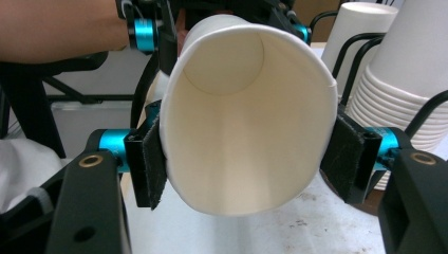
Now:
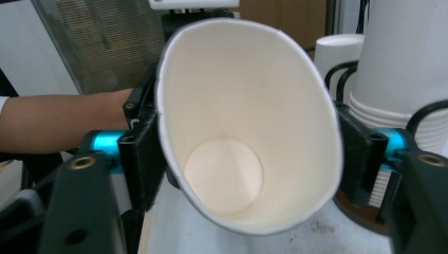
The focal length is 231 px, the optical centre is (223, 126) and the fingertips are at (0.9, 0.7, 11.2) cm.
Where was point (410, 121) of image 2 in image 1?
[425, 104]
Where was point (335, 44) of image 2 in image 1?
[362, 11]
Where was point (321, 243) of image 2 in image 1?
[301, 209]
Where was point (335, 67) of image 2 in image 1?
[356, 35]
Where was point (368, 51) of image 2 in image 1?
[398, 26]
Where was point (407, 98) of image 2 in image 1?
[429, 80]
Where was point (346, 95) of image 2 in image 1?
[361, 68]
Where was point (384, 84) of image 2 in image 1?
[409, 60]
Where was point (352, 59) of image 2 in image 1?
[377, 30]
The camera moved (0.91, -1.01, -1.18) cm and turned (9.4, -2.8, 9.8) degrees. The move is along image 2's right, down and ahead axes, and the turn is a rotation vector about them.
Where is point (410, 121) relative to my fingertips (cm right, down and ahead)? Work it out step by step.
Same point in image 1: (425, 104)
Lens distortion: small
Corrected for the turn = (425, 104) rotated by (-9.4, 2.8, -9.8) degrees = (439, 106)
Disparity in x = 439 - 410 = 29 px
Pixels from centre = 439 - 223 = 216 px
Depth = (focal length * move right - pixels from centre * move ahead) / disparity = (231 * 0.91 - 216 * (-1.18)) / 29 = (210.21 - (-254.88)) / 29 = 465.09 / 29 = 16.0 cm
Right of the camera ~ 13.1 cm
Down from the camera ~ -0.4 cm
From the fingertips = (right, down, depth) - fingertips = (13.1, -0.4, 16.0) - (0.9, 0.7, 11.2) = (12.2, -1.1, 4.8) cm
Is that point where the fingertips would close? no
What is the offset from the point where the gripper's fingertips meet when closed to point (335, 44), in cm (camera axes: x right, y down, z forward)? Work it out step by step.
Same point in image 1: (362, 11)
Lens distortion: small
Corrected for the turn = (362, 11) rotated by (-9.4, 2.8, -9.8) degrees = (349, 31)
Disparity in x = 349 - 335 = 14 px
Pixels from centre = 349 - 223 = 126 px
Depth = (focal length * move right - pixels from centre * move ahead) / disparity = (231 * 0.91 - 126 * (-1.18)) / 14 = (210.21 - (-148.68)) / 14 = 358.89 / 14 = 25.6 cm
Right of the camera = (x - centre x) * depth / focal length = (335 - 223) * 25.6 / 231 = 12.4 cm
Down from the camera = (y - centre y) * depth / focal length = (44 - 126) * 25.6 / 231 = -9.1 cm
From the fingertips = (right, down, depth) - fingertips = (12.4, -9.1, 25.6) - (0.9, 0.7, 11.2) = (11.5, -9.8, 14.4) cm
Is that point where the fingertips would close? no
